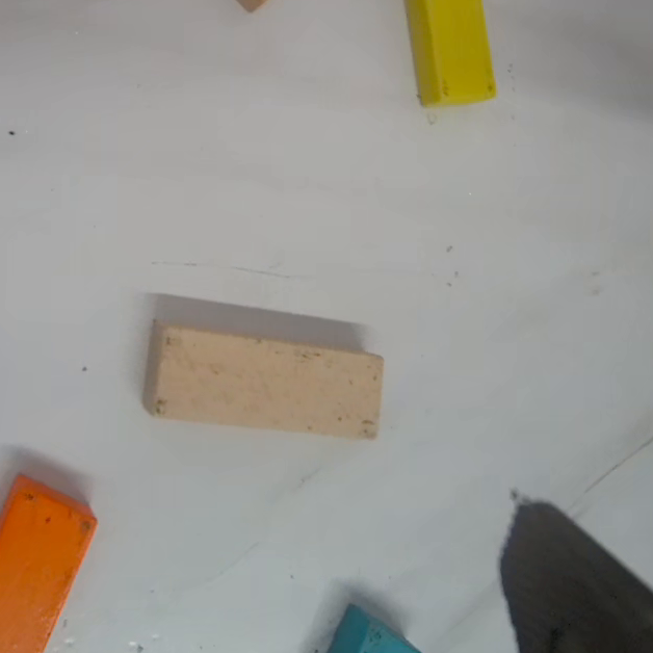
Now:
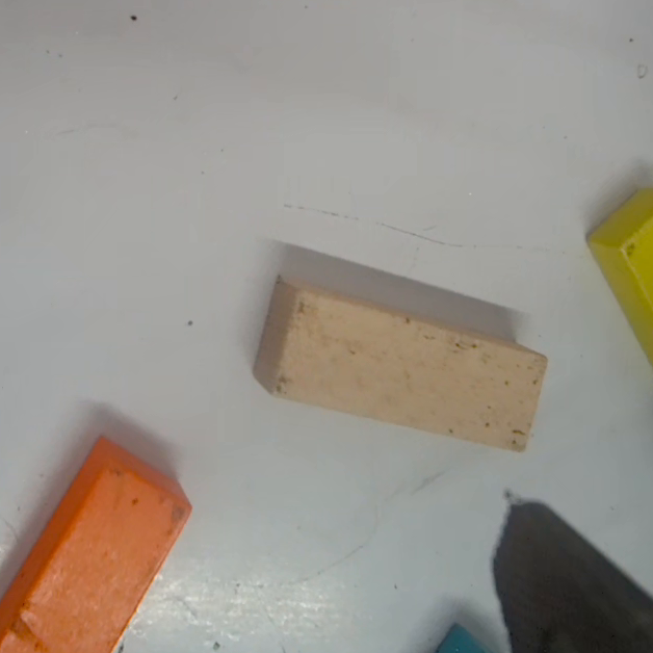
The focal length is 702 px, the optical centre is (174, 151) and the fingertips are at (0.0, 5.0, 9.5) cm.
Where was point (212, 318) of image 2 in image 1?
[101, 362]
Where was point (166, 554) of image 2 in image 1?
[79, 564]
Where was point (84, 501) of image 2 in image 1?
[5, 525]
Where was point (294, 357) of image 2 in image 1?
[167, 382]
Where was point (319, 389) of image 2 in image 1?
[192, 406]
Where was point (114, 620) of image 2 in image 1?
[41, 627]
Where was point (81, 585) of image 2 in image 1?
[9, 599]
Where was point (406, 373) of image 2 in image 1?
[264, 384]
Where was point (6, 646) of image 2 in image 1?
out of view
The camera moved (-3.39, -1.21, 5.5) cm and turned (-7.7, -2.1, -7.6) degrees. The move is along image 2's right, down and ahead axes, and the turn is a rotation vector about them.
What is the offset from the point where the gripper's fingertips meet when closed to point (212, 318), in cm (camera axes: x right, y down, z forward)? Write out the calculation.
In image 1: (101, 362)
Lens distortion: small
Without the rotation = (101, 362) rotated by (7.7, 2.1, 7.6) degrees = (108, 253)
Disparity in x = 108 - 212 = -104 px
Pixels from centre = 108 - 174 = -66 px
Depth = (focal length * move right - pixels from centre * move ahead) / disparity = (702 * (-3.39) - (-66) * 5.5) / (-104) = (-2379.78 - (-363)) / (-104) = -2016.78 / (-104) = 19.4 cm
Right of the camera ≈ 1.1 cm
Down from the camera ≈ 4.3 cm
Offset = (right, down, depth) - fingertips = (1.1, 4.3, 19.4) - (0.0, 5.0, 9.5) = (1.1, -0.7, 9.9) cm
Would closing now pinch that exact spot? no
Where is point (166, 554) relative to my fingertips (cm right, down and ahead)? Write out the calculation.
In image 1: (79, 564)
Lens distortion: small
Without the rotation = (79, 564) rotated by (7.7, 2.1, 7.6) degrees = (66, 431)
Disparity in y = 431 - 554 = -123 px
Pixels from centre = 431 - 151 = 280 px
Depth = (focal length * move down - pixels from centre * move ahead) / disparity = (702 * (-1.21) - 280 * 5.5) / (-123) = (-849.42 - 1540) / (-123) = -2389.42 / (-123) = 19.4 cm
Right of the camera ≈ -0.2 cm
Down from the camera ≈ 10.5 cm
Offset = (right, down, depth) - fingertips = (-0.2, 10.5, 19.4) - (0.0, 5.0, 9.5) = (-0.2, 5.5, 9.9) cm
Would closing now pinch that exact spot? no
